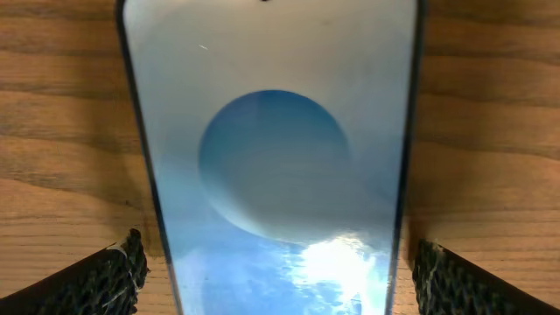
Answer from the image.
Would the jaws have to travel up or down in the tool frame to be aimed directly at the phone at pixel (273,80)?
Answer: up
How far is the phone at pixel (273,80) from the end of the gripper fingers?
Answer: 6 centimetres
